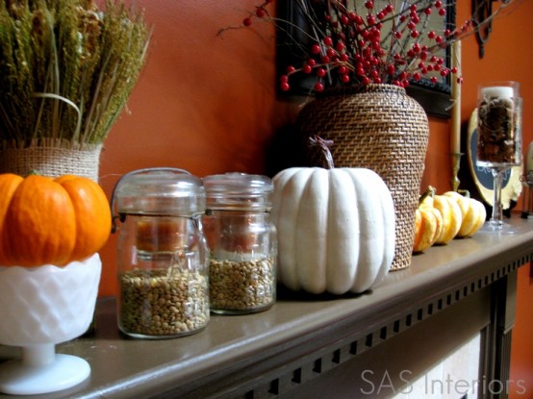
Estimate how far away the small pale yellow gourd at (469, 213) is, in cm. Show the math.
Edges: (452, 191), (468, 237)
True size: about 11.3 cm
Size in pixels = sqrt((468 - 452)^2 + (237 - 191)^2) = 49 px
Focal length: about 500 px
Depth = focal length * true size / size in pixels = 500 * 11.3 / 49 = 115.3 cm
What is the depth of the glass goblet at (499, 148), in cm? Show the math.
Edges: (500, 85), (500, 233)
True size: about 38.5 cm
Size in pixels = 233 - 85 = 148 px
Depth = focal length * true size / size in pixels = 500 * 38.5 / 148 = 130.1 cm
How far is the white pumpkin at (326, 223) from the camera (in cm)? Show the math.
Edges: (335, 167), (335, 294)
True size: about 16.2 cm
Size in pixels = 294 - 167 = 127 px
Depth = focal length * true size / size in pixels = 500 * 16.2 / 127 = 63.8 cm
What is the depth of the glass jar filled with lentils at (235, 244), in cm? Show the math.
Edges: (234, 172), (245, 314)
True size: about 17.0 cm
Size in pixels = sqrt((245 - 234)^2 + (314 - 172)^2) = 142 px
Depth = focal length * true size / size in pixels = 500 * 17.0 / 142 = 59.9 cm
